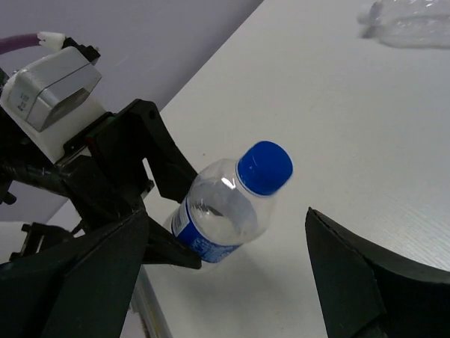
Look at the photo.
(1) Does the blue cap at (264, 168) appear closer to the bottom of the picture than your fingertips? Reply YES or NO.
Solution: NO
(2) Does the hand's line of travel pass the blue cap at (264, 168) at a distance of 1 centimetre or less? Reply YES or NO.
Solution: NO
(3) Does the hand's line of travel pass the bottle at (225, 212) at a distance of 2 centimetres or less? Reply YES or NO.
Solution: NO
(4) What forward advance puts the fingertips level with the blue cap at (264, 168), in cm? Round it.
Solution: 4 centimetres
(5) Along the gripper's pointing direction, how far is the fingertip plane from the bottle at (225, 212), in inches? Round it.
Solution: 1 inch
